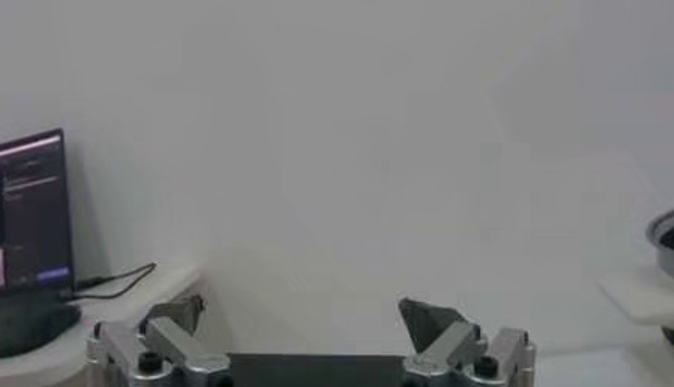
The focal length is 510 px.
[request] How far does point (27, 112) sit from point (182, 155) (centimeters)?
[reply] 29.4
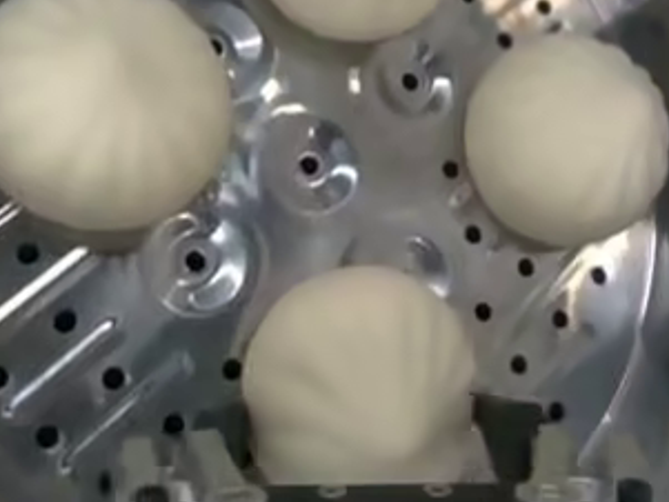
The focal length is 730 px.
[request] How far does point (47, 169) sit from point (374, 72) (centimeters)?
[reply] 11.9
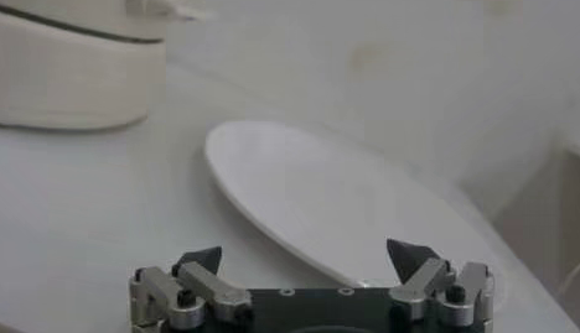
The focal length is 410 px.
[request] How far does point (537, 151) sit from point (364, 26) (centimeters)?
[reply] 39.2
